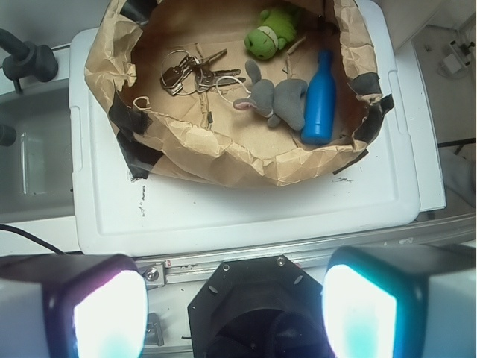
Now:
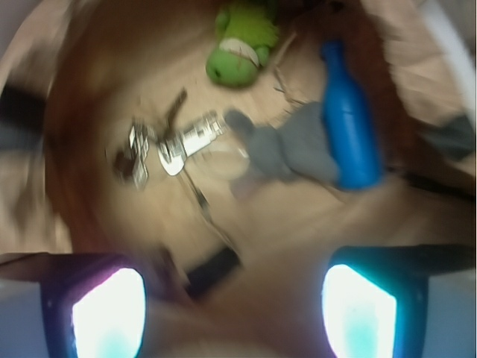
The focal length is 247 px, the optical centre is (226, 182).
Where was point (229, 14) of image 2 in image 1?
[270, 12]
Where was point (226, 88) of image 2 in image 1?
[253, 58]
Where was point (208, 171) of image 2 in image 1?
[221, 102]
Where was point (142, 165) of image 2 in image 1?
[181, 81]
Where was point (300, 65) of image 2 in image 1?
[303, 61]
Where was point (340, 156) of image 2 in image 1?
[308, 114]
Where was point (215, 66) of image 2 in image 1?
[250, 37]
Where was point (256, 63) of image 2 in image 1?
[276, 45]
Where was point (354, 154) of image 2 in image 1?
[316, 114]
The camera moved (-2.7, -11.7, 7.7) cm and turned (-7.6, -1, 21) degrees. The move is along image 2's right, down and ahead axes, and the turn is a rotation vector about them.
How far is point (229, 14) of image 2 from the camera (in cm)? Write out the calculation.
Same point in image 1: (270, 12)
Lens distortion: too large to triangulate
Depth by eye: about 17.0 cm
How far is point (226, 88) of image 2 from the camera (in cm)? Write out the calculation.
Same point in image 1: (253, 58)
Lens distortion: small
Without the rotation = (253, 58) rotated by (7.6, 1, -21) degrees = (203, 12)
Disparity in y = 12 - 88 = -76 px
Pixels from centre = 12 - 182 = -170 px
Depth = (focal length * move down - pixels from centre * move ahead) / disparity = (247 * (-11.7) - (-170) * 7.7) / (-76) = (-2889.9 - (-1309)) / (-76) = -1580.9 / (-76) = 20.8 cm
